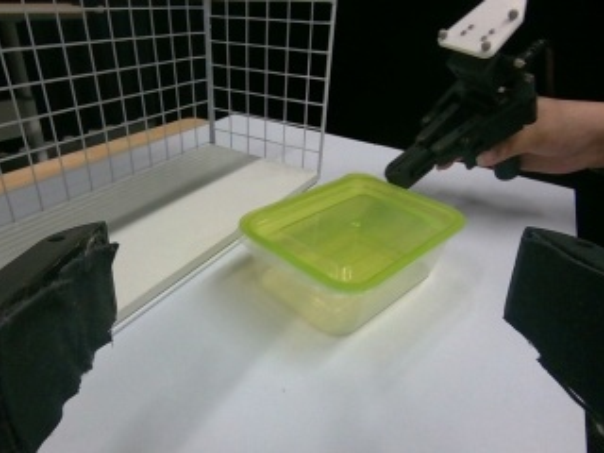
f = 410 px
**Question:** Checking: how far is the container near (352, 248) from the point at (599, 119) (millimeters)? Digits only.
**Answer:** 260

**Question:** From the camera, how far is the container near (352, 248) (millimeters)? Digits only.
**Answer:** 355

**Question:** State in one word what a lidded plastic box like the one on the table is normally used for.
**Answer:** Storage

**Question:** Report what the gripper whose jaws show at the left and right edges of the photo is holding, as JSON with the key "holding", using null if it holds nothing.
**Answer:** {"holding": null}

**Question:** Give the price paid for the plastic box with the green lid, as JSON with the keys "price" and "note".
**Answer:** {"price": null, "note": "The photo can't show what was paid for the box."}

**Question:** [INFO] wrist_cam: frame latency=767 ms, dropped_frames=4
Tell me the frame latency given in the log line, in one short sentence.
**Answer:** The frame latency is 767 ms.

